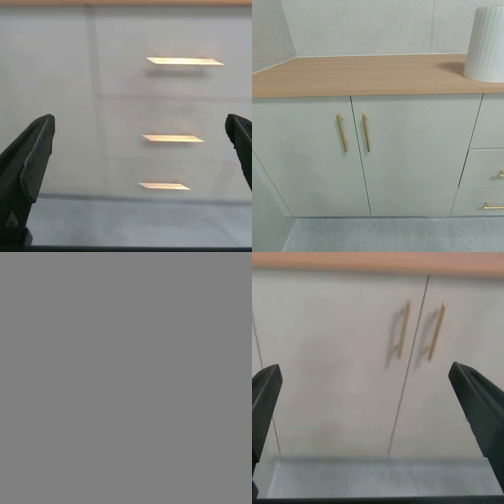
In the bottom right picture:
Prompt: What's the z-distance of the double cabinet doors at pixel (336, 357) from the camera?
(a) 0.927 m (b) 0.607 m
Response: b

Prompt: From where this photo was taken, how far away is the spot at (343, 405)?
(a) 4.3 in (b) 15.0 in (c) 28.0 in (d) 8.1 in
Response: c

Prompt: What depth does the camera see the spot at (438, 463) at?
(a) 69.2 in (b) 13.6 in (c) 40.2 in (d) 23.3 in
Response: c

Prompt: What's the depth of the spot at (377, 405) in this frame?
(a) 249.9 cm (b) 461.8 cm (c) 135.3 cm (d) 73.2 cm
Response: d

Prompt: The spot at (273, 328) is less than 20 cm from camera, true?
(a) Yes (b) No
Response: b

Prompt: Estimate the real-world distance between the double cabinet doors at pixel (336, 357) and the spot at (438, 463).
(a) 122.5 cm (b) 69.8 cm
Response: b

